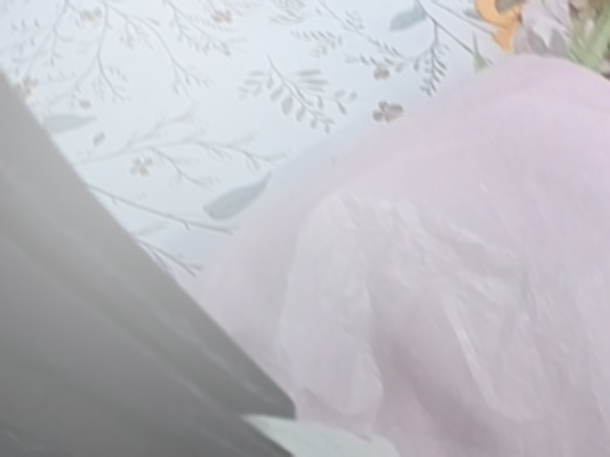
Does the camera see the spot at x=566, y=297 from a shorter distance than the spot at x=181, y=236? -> Yep
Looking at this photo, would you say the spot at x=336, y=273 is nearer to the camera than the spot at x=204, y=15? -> Yep
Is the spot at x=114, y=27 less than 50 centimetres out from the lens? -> Yep
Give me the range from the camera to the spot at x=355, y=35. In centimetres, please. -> Depth: 31.5 centimetres.
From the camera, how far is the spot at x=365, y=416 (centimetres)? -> About 10.7 centimetres.
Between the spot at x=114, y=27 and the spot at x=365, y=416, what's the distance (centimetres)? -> About 30.3 centimetres.
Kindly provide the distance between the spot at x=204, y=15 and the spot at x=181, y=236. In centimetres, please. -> Somewhere around 16.7 centimetres.
